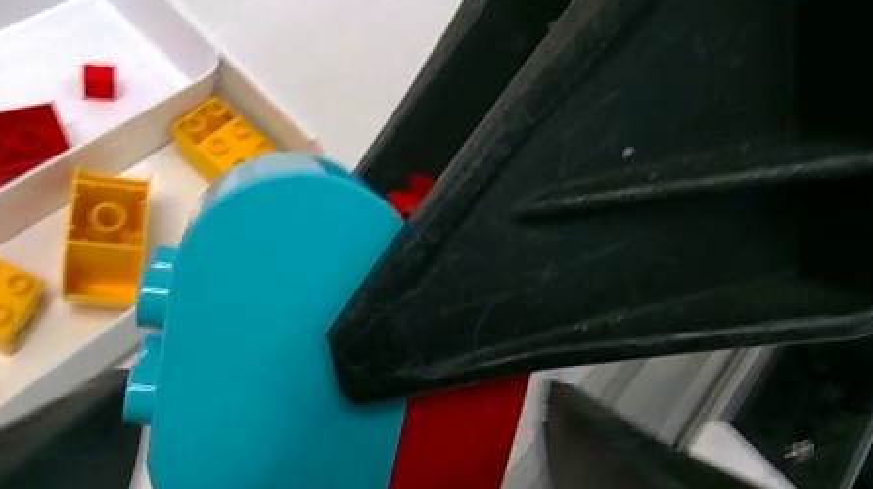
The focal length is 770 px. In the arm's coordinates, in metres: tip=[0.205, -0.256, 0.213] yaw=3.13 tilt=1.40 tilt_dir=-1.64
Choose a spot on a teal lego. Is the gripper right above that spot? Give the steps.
Teal lego: pixel (267, 464)
Where the gripper would land: (338, 396)
Offset right in the image ≈ -0.017 m
Offset up in the image ≈ -0.021 m
Image right, in the arm's axes = (cos(yaw), sin(yaw)) = (cos(3.13), sin(3.13)) = (-1.000, 0.012)
Image up, in the arm's axes = (-sin(yaw), cos(yaw)) = (-0.012, -1.000)
Move = offset right × image right + offset up × image up = -0.017 × (-1.000, 0.012) + (-0.021) × (-0.012, -1.000) = (0.017, 0.021) m
New position = tip + move = (0.205, -0.256) + (0.017, 0.021) = (0.222, -0.235) m
Length of the move = √(0.017² + 0.021²) = 0.027 m
Lined up (within 0.02 m)? 0.027 ≥ 0.02, so no
